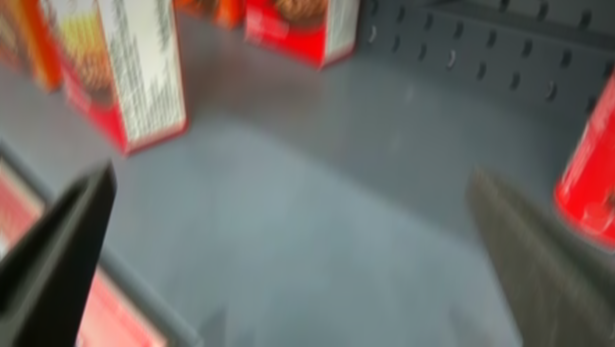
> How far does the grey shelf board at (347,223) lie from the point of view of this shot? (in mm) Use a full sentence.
The grey shelf board at (347,223) has a depth from the camera of 269 millimetres.
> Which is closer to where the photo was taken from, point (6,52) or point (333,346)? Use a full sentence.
In this photo, of point (6,52) and point (333,346), the one closer to the camera is point (333,346).
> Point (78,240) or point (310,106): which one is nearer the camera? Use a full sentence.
Out of point (78,240) and point (310,106), closest to the camera is point (78,240).
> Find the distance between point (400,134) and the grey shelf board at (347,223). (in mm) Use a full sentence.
The vector from point (400,134) to the grey shelf board at (347,223) has a length of 103 millimetres.
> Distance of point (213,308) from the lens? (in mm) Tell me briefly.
The distance between the lens and point (213,308) is 216 millimetres.
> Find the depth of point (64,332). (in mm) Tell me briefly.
Point (64,332) is at a depth of 85 millimetres.
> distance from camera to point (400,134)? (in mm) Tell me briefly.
Point (400,134) has a depth from the camera of 342 millimetres.
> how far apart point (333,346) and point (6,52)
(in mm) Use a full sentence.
The actual distance between point (333,346) and point (6,52) is close to 393 millimetres.
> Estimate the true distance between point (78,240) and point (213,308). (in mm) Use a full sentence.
Measured point to point, point (78,240) and point (213,308) are 133 millimetres apart.
